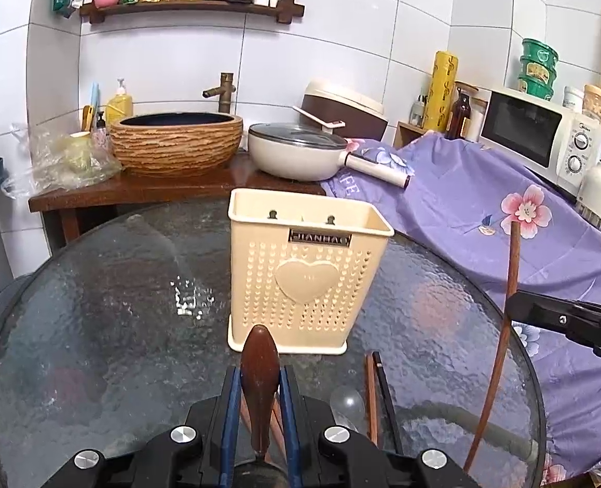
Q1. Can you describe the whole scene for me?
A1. A round, textured glass table holds a cream plastic holder with a heart on its front, with chopsticks lying nearby. Behind it, a wooden counter carries a basin and a lidded pan, and a purple floral cloth is draped on the right beside a white microwave. Black gripper parts reach in from the bottom and the right edge.

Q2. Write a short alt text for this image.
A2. A robot gripper holds a wooden-handled utensil over a round glass table in a white-tiled room.

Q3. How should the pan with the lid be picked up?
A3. By its long handle, keeping it level so the lid stays on.

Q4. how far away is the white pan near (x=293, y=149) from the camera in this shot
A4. Around 78.1 cm.

